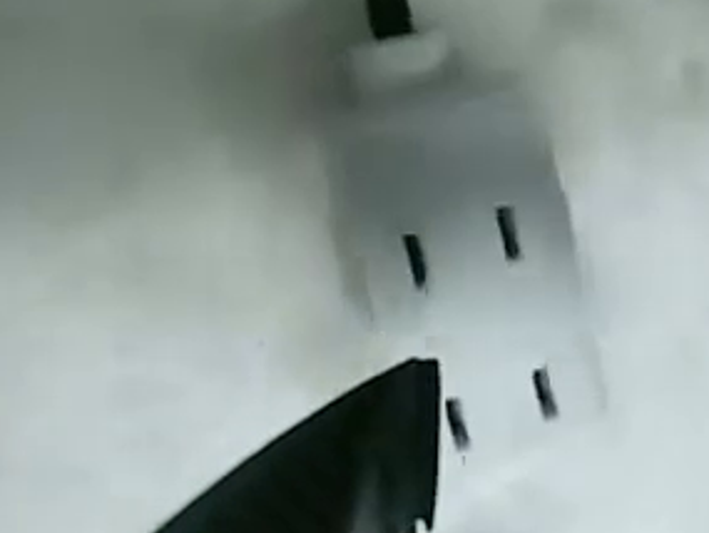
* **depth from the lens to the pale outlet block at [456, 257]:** 15.9 cm.
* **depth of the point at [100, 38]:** 14.7 cm.
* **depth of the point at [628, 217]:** 16.6 cm.
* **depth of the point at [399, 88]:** 15.4 cm.
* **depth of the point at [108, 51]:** 14.8 cm.
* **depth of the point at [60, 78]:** 14.7 cm.
